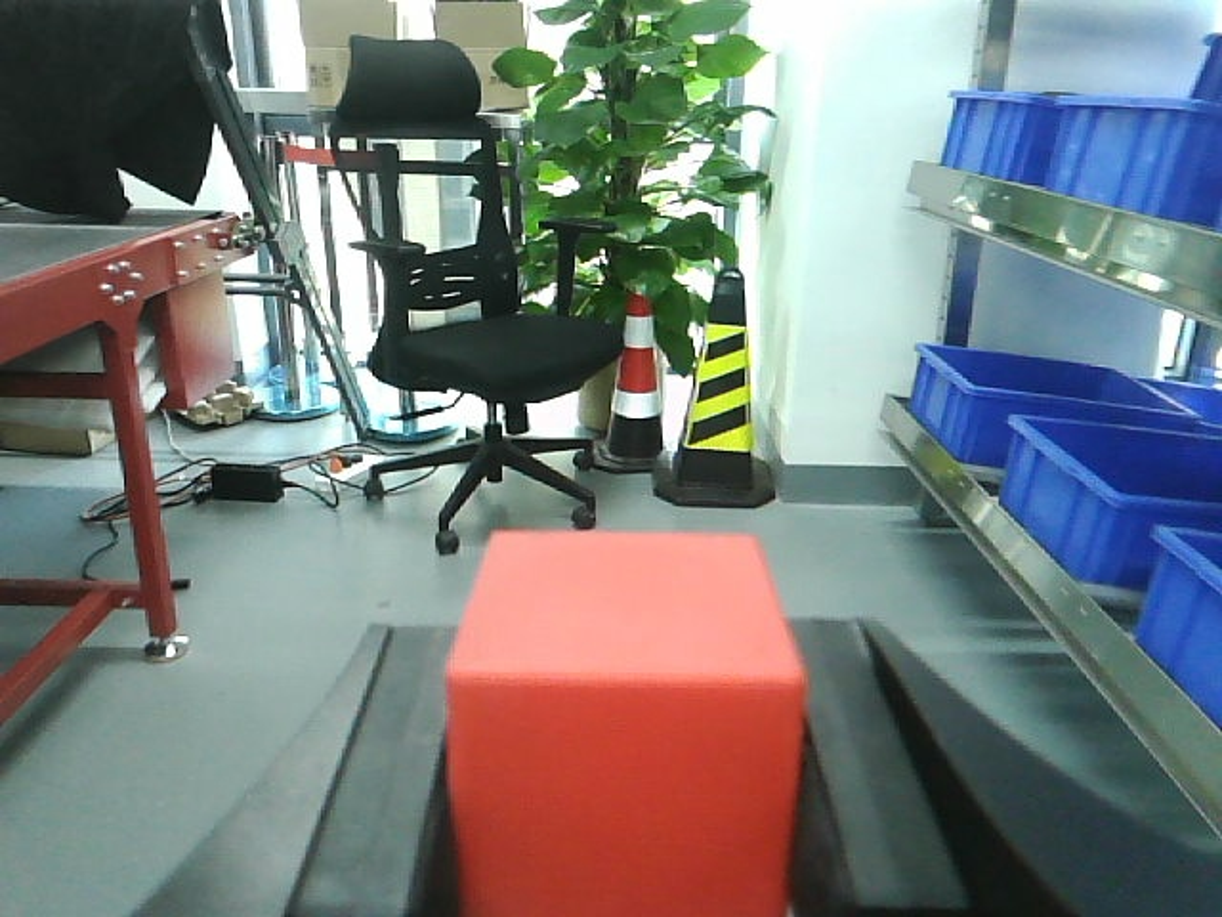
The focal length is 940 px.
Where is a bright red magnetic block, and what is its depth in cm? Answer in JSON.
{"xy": [625, 679], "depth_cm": 7.9}
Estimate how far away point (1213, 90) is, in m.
1.896
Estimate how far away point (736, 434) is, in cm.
251.4
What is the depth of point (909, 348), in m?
2.355
